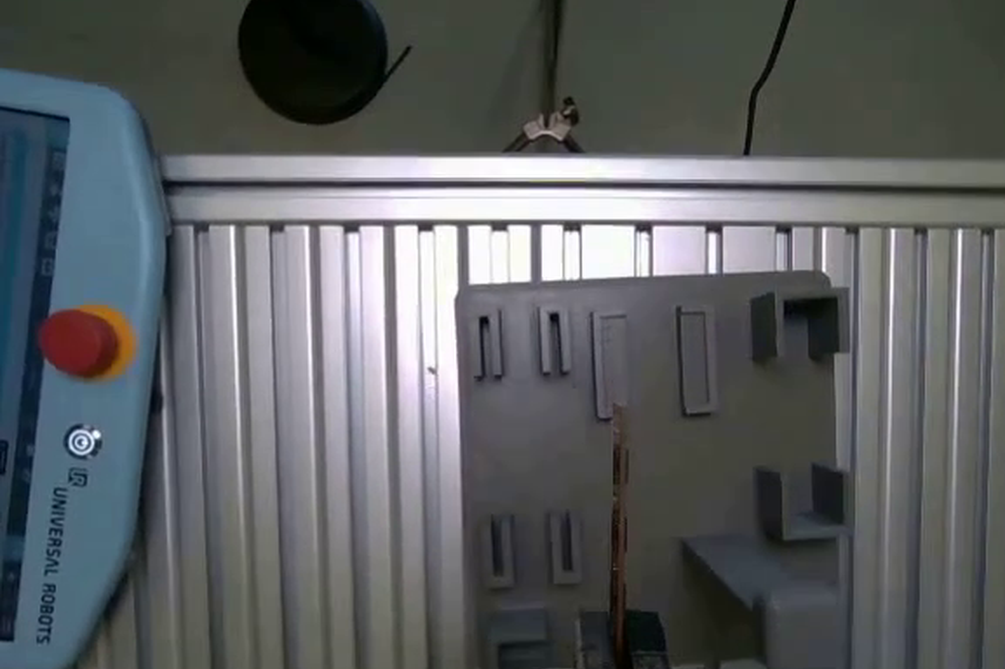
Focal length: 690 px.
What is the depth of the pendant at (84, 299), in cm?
33.8
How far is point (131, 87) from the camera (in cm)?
113.1
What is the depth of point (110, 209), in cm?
32.7
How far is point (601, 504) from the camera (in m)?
0.375
